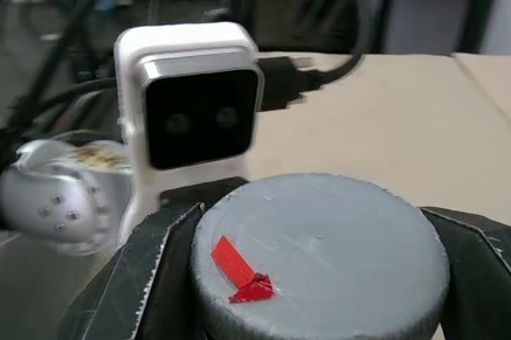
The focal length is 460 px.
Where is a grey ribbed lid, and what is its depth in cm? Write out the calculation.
Pixel: (353, 258)
Edge pixels: (194, 277), (448, 277)
Size in the image = 448 - 194 = 254 px
True size ≈ 4.4 cm
Distance from the camera = focal length · true size / size in the image = 460 · 4.4 / 254 = 8.0 cm
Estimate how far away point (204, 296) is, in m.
0.07
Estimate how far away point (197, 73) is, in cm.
14.1
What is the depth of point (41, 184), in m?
0.24
